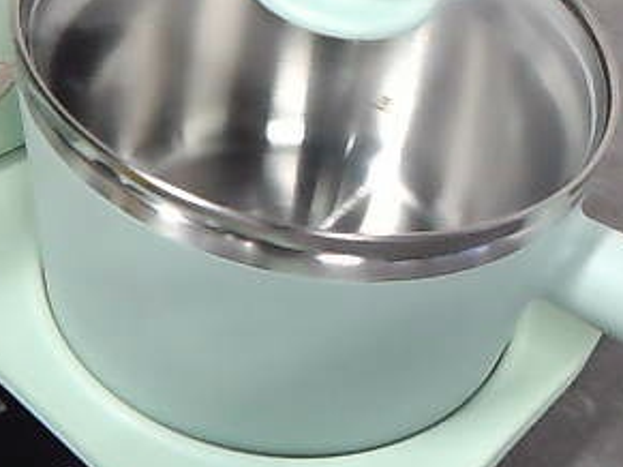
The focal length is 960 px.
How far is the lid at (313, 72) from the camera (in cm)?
25.9
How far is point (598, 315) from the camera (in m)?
0.268
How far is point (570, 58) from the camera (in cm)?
27.5
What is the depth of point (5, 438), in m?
0.259
